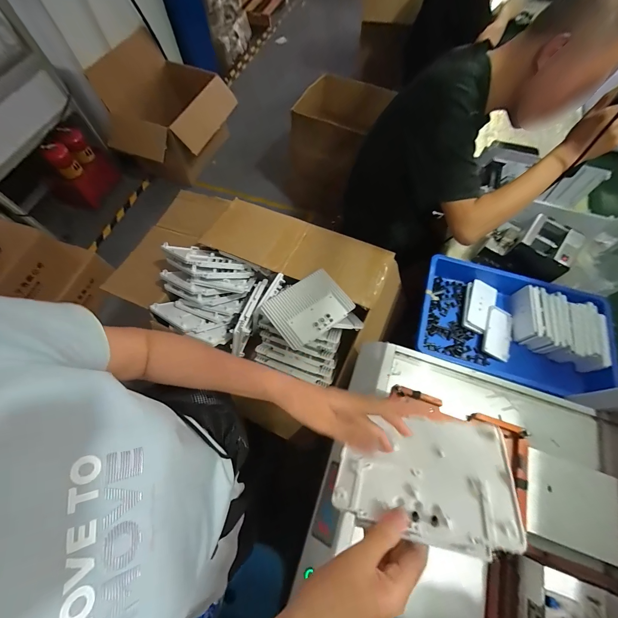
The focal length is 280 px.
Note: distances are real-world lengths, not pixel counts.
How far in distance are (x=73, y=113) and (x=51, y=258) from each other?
0.781 m

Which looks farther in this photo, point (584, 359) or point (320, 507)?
point (584, 359)

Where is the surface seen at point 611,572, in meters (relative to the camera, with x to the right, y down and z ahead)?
(0.448, 0.391, 0.420)

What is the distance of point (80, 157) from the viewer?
5.063ft

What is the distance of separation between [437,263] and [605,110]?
41.7cm

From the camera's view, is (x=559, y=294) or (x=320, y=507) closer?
(x=320, y=507)

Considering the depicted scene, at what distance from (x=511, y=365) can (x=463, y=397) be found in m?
0.284

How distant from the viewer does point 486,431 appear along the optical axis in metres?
0.350

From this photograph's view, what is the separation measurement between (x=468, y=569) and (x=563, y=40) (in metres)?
0.994

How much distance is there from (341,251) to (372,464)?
0.559 meters

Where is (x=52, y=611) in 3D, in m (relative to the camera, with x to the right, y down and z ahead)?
(-0.143, 0.169, 0.158)

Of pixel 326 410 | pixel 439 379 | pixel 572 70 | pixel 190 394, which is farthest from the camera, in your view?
pixel 572 70

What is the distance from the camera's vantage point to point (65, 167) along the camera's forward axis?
4.855 ft

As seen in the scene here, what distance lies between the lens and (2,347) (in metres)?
0.206

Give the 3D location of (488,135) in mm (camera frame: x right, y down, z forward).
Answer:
(706, -684, 1115)

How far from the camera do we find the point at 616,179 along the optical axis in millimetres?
1086

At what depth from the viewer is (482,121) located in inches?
30.42

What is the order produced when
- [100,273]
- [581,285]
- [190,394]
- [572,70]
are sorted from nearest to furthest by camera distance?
[190,394]
[572,70]
[581,285]
[100,273]

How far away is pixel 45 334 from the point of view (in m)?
0.244

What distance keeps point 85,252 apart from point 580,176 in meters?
1.965

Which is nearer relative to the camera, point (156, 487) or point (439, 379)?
point (156, 487)

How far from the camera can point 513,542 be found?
0.849 feet

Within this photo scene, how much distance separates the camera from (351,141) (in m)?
1.542
